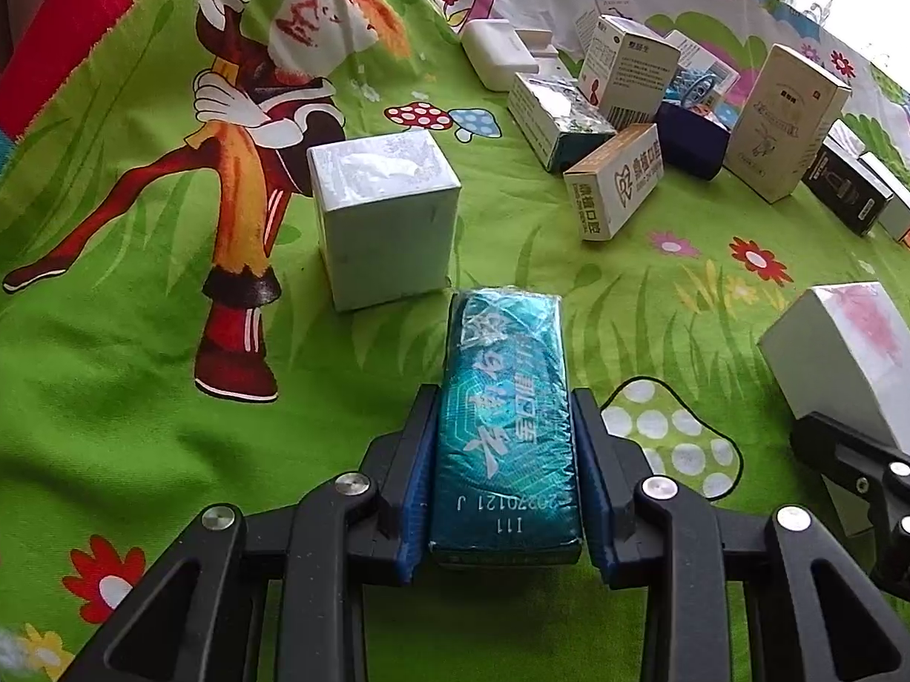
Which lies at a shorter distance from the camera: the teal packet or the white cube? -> The teal packet.
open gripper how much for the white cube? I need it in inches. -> Approx. 1.6 inches.
